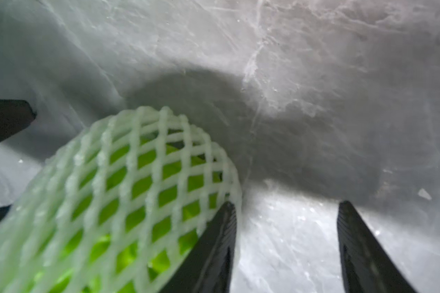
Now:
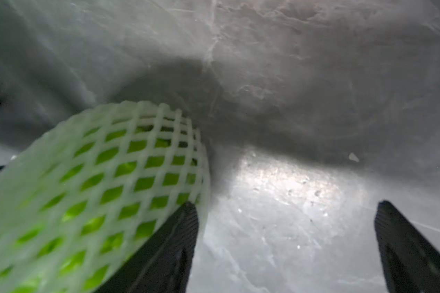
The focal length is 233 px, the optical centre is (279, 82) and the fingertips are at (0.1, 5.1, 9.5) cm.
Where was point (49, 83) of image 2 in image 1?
[81, 89]
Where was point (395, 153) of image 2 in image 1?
out of view
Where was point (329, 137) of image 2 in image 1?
[394, 167]
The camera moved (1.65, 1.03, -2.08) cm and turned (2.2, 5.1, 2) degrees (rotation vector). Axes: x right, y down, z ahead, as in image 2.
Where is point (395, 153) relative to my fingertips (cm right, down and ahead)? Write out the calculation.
In image 1: out of view, so can't triangulate
Depth by eye ≈ 12.8 cm
Right of the camera ≈ 6.3 cm
Down from the camera ≈ 3.7 cm
From the fingertips = (right, down, depth) − fingertips = (6.3, 3.7, 12.8) − (0.1, 5.1, 9.5) = (6.2, -1.4, 3.3) cm
Between the fingers? no
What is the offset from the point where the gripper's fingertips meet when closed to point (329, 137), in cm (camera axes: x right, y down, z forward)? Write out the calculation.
In image 1: (394, 167)
Lens distortion: small
Corrected for the turn = (394, 167) rotated by (-2.2, -5.1, -2) degrees = (374, 170)
Parallax in x = 374 − 329 = 45 px
Pixels from centre = 374 − 279 = 95 px
Depth = (focal length × move right − pixels from centre × move ahead) / parallax = (233 × 1.65 − 95 × (-2.08)) / 45 = (384.45 − (-197.6)) / 45 = 582.05 / 45 = 12.9 cm
Right of the camera ≈ 2.8 cm
Down from the camera ≈ 2.8 cm
From the fingertips = (right, down, depth) − fingertips = (2.8, 2.8, 12.9) − (0.1, 5.1, 9.5) = (2.7, -2.3, 3.4) cm
Between the fingers? no
